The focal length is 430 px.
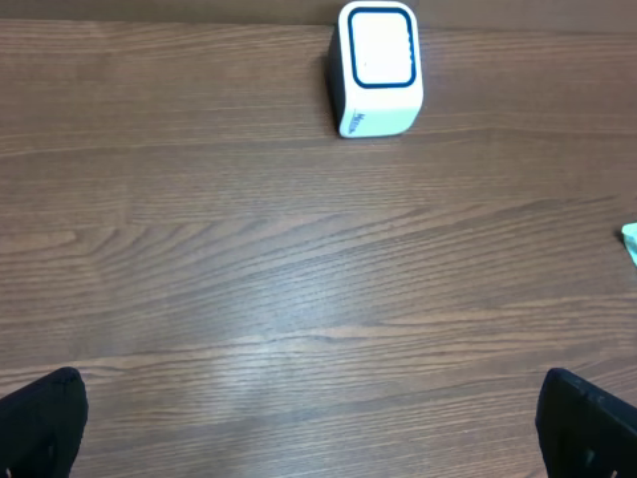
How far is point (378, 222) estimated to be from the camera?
479 millimetres

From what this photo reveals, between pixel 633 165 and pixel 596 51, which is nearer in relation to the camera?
pixel 633 165

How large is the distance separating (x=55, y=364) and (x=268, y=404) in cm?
19.4

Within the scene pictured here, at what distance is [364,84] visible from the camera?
45.0 centimetres

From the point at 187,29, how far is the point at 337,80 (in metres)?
0.192

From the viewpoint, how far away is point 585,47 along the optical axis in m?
0.635

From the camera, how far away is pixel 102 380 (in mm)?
375

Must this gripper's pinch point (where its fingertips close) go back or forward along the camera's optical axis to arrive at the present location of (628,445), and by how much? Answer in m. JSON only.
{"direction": "back", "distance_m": 0.027}

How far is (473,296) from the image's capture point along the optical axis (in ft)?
1.563

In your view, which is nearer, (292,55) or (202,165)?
(202,165)

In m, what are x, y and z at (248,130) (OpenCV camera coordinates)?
(-0.078, -0.121, 0.480)

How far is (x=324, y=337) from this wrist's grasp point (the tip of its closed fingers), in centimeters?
33.9

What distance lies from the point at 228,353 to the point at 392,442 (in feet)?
0.582

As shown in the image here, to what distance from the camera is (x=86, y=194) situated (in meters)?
0.421

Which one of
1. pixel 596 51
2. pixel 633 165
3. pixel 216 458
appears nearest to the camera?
pixel 216 458

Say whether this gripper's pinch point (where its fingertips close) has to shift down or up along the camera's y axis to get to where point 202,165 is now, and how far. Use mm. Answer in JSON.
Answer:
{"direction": "up", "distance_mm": 112}

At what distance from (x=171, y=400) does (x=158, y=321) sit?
0.236 ft

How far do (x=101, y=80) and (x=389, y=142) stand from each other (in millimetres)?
331

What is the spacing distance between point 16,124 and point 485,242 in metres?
0.520

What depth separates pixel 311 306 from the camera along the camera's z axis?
435 mm

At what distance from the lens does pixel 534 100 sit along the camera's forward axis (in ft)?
1.911

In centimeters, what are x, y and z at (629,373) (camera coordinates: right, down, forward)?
(34.8, 15.1, 48.8)

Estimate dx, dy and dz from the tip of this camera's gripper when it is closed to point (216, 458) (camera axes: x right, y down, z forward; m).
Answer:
(-0.086, 0.161, 0.281)

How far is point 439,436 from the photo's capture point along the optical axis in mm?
423

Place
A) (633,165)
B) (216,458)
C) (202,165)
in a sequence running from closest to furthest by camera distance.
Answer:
(216,458) < (202,165) < (633,165)

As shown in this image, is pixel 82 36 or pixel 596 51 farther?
pixel 596 51

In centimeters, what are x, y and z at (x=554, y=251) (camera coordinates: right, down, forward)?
(27.8, 1.5, 51.6)
